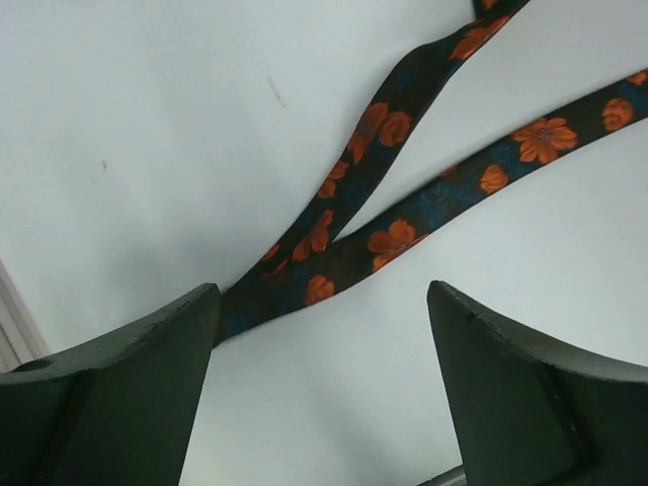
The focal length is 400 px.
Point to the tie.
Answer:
[344, 248]

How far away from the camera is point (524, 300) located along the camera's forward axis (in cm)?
28.7

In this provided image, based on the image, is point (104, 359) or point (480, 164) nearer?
point (104, 359)

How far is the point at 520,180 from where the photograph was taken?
0.284 metres

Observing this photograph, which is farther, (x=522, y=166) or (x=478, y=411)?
(x=522, y=166)

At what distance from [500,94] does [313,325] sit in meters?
0.216

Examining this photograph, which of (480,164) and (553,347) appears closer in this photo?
(553,347)

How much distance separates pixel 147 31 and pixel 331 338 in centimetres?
26.4

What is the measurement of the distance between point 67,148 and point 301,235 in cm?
18.6

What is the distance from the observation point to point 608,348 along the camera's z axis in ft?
0.941

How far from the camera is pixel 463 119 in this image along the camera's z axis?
284 millimetres

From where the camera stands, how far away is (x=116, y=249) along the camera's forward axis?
296 mm

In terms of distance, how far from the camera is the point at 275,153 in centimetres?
29.2

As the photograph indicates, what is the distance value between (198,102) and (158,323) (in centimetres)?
23.1

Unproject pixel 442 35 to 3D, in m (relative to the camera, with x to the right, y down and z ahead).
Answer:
(0.085, -0.147, 0.282)

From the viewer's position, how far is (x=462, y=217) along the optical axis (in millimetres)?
286

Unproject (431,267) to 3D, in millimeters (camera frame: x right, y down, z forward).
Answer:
(78, 19, 288)

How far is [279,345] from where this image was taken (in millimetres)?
295
